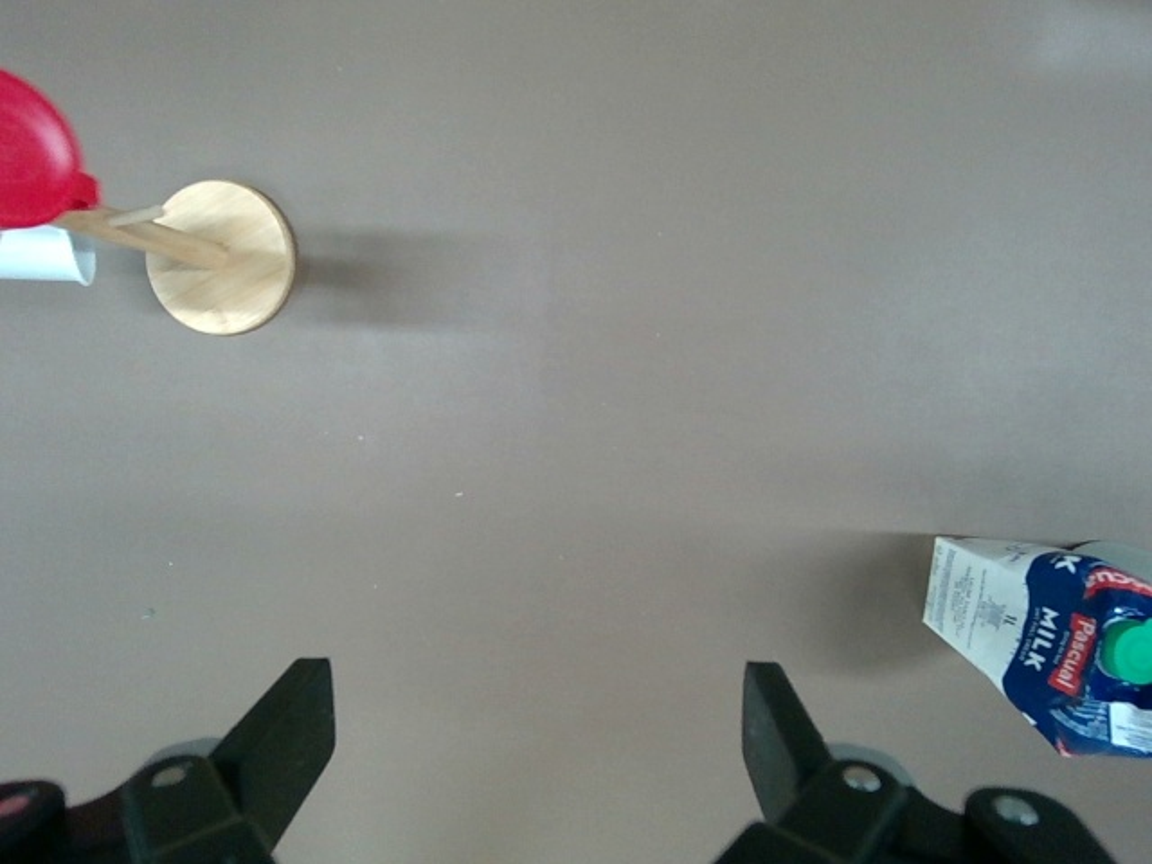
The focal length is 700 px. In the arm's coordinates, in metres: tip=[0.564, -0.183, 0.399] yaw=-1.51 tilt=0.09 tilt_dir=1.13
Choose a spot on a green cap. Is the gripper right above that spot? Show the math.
Green cap: at (1125, 652)
Going straight down, the gripper lands at: (611, 494)
Gap right in the picture ≈ 0.275 m
Gap up in the picture ≈ -0.063 m
Picture right, in the arm's axes = (cos(yaw), sin(yaw)) = (cos(-1.51), sin(-1.51)) = (0.061, -0.998)
Picture up, in the arm's axes = (-sin(yaw), cos(yaw)) = (0.998, 0.061)
Move = gap right × picture right + gap up × picture up = 0.275 × (0.061, -0.998) + (-0.063) × (0.998, 0.061) = (-0.046, -0.278) m
Goal = tip + move = (0.564, -0.183) + (-0.046, -0.278) = (0.518, -0.461) m
Distance to move = √((-0.046)² + (-0.278)²) = 0.282 m
Lined up (within 0.02 m)? 0.282 ≥ 0.02, so no
